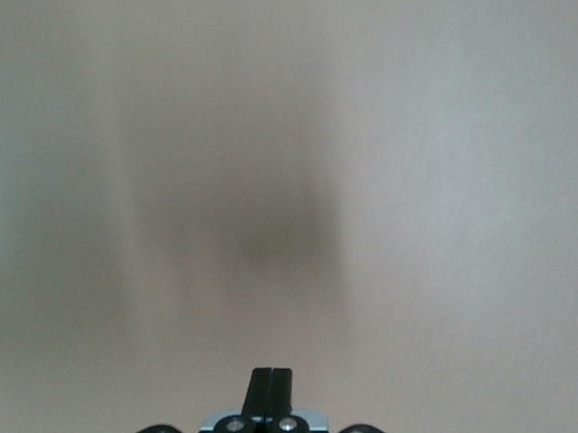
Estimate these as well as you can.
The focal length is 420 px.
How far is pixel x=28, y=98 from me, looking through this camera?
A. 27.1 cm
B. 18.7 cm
A
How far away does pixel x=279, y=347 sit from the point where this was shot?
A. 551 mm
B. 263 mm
B
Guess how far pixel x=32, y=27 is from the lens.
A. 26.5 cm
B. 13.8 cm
A
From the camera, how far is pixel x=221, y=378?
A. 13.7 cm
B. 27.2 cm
B
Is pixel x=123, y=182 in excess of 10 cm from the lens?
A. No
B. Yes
B
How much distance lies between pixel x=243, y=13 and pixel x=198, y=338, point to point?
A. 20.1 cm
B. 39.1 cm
A
